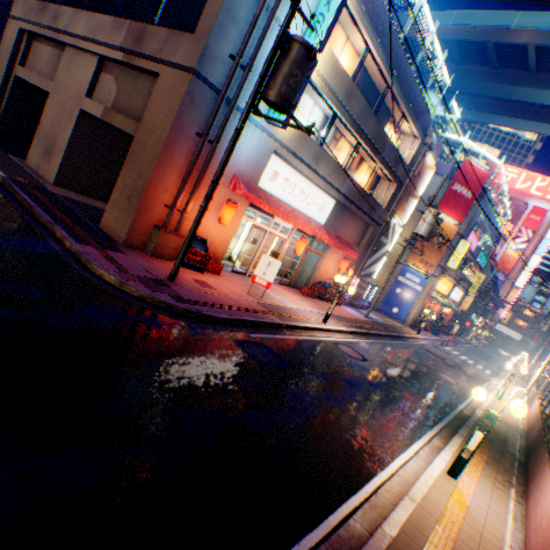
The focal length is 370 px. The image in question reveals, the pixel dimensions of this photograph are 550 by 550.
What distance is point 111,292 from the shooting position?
904 centimetres

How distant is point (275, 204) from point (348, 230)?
812 centimetres

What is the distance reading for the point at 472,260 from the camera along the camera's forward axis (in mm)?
37229

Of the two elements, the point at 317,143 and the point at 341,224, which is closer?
the point at 317,143

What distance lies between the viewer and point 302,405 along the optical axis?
7897mm

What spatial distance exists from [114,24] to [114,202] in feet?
22.8

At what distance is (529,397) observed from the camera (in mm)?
22119

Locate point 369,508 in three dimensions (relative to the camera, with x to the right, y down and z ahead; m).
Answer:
(1.49, 3.68, 5.47)

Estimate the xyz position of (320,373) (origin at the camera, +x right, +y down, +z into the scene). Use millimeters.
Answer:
(1343, 2844, 10431)

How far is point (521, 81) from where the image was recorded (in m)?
33.1

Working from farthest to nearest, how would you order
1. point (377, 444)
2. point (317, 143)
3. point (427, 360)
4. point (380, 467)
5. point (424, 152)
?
point (424, 152) → point (427, 360) → point (317, 143) → point (377, 444) → point (380, 467)

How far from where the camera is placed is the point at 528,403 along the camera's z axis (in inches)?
809

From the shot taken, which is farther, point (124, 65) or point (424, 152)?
point (424, 152)

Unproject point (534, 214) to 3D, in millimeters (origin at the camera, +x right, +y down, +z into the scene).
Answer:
(48798, -11341, 67418)

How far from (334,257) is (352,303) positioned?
16.0 ft

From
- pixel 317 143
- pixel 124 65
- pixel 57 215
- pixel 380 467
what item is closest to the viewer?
pixel 380 467

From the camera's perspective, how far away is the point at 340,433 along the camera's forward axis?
24.5ft

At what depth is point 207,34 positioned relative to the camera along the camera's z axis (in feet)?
38.4

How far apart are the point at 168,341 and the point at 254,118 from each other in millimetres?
9379

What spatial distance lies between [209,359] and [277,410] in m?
1.88

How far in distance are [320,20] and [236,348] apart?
11717 millimetres

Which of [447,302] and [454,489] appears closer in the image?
[454,489]

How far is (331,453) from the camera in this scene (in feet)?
21.5
